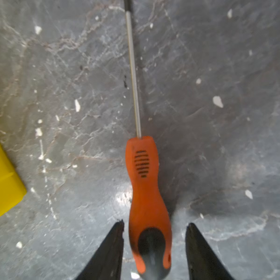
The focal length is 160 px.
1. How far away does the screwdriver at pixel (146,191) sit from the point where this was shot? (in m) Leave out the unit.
0.089
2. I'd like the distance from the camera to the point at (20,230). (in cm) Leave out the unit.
15.3
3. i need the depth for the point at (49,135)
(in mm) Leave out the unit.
116
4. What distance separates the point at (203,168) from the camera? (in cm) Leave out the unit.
9.3
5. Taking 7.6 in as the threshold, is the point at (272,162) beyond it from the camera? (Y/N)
N.
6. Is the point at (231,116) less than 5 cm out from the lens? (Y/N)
N.
